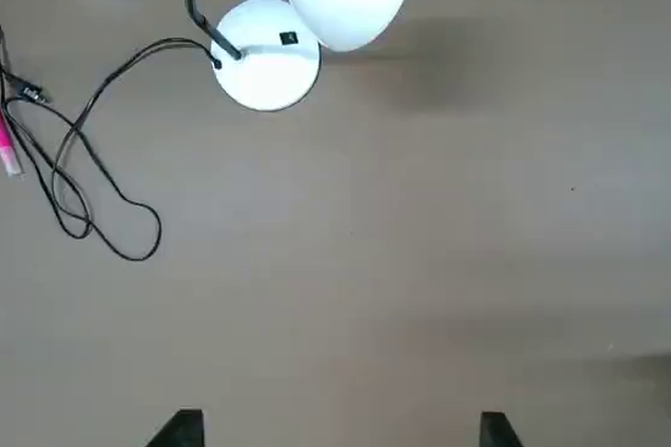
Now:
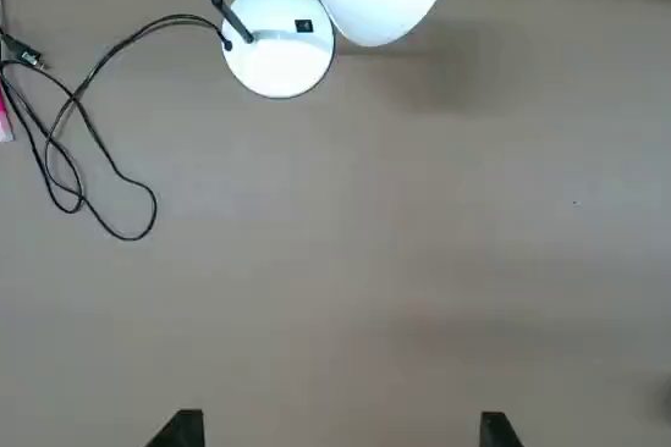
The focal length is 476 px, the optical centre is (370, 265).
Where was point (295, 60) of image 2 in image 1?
[283, 72]
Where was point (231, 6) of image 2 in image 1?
[217, 26]
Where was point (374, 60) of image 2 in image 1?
[361, 66]
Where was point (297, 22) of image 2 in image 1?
[282, 35]
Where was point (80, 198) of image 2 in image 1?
[87, 223]
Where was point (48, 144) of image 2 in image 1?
[54, 174]
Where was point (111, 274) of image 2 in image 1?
[122, 294]
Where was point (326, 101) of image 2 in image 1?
[318, 110]
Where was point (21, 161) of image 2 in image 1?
[30, 193]
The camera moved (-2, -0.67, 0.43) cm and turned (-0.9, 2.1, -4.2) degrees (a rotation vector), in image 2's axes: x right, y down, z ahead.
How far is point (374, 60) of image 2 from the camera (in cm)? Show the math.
Same point in image 1: (361, 66)
Lens distortion: small
With the camera's turn undone = (361, 66) rotated by (0.9, -2.1, 4.2) degrees = (358, 56)
Parallax in x = 358 - 374 = -16 px
Pixels from centre = 358 - 370 = -12 px
Depth = (focal length * move right - pixels from centre * move ahead) / parallax = (476 * (-2) - (-12) * 0.43) / (-16) = (-952 - (-5.16)) / (-16) = -946.84 / (-16) = 59.2 cm
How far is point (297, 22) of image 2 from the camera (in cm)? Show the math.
Same point in image 1: (282, 35)
Lens distortion: small
With the camera's turn undone = (282, 35) rotated by (0.9, -2.1, 4.2) degrees = (281, 18)
Parallax in x = 281 - 297 = -16 px
Pixels from centre = 281 - 370 = -89 px
Depth = (focal length * move right - pixels from centre * move ahead) / parallax = (476 * (-2) - (-89) * 0.43) / (-16) = (-952 - (-38.27)) / (-16) = -913.73 / (-16) = 57.1 cm
